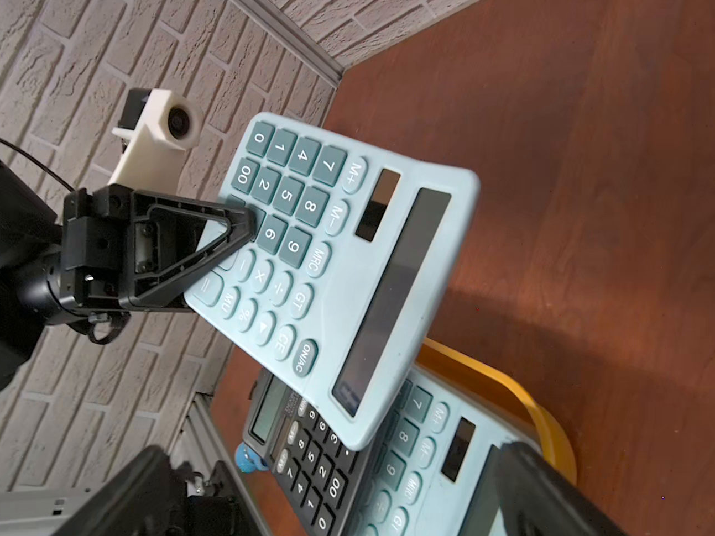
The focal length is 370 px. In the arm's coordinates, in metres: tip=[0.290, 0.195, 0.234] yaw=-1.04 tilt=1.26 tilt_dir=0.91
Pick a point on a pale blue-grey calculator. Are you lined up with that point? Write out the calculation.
Pale blue-grey calculator: pixel (327, 294)
Going straight down, the gripper lands at: (634, 511)
Error right in the picture ~ -0.043 m
Error up in the picture ~ 0.077 m
Picture right, in the arm's axes = (cos(yaw), sin(yaw)) = (cos(-1.04), sin(-1.04)) = (0.506, -0.862)
Picture up, in the arm's axes = (-sin(yaw), cos(yaw)) = (0.862, 0.506)
Move = error right * picture right + error up * picture up = -0.043 * (0.506, -0.862) + 0.077 * (0.862, 0.506) = (0.045, 0.076) m
New position = tip + move = (0.290, 0.195) + (0.045, 0.076) = (0.335, 0.271) m
Distance to move = sqrt(0.045**2 + 0.076**2) = 0.088 m
Lined up (within 0.02 m)? 0.088 >= 0.02, so no
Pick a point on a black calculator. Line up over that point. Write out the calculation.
Black calculator: pixel (319, 473)
Going straight down, the gripper lands at: (634, 511)
Error right in the picture ~ -0.143 m
Error up in the picture ~ 0.020 m
Picture right, in the arm's axes = (cos(yaw), sin(yaw)) = (cos(-1.04), sin(-1.04)) = (0.506, -0.862)
Picture up, in the arm's axes = (-sin(yaw), cos(yaw)) = (0.862, 0.506)
Move = error right * picture right + error up * picture up = -0.143 * (0.506, -0.862) + 0.020 * (0.862, 0.506) = (-0.055, 0.133) m
New position = tip + move = (0.290, 0.195) + (-0.055, 0.133) = (0.235, 0.328) m
Distance to move = sqrt((-0.055)**2 + 0.133**2) = 0.144 m
Lined up before moving (within 0.02 m)? 0.144 >= 0.02, so no
